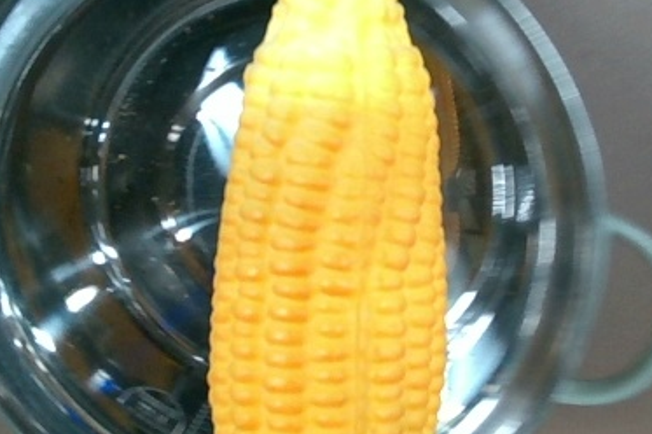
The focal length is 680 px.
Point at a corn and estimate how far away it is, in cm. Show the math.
Pixel: (329, 247)
Opposite edges: (215, 258), (444, 258)
Span in pixels = 444 − 215 = 229 px
Actual span ≈ 4.4 cm
Distance from the camera = focal length × actual span / span in pixels = 680 × 4.4 / 229 = 13.1 cm
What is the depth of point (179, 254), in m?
0.309
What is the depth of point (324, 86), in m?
0.122
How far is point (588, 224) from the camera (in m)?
0.225
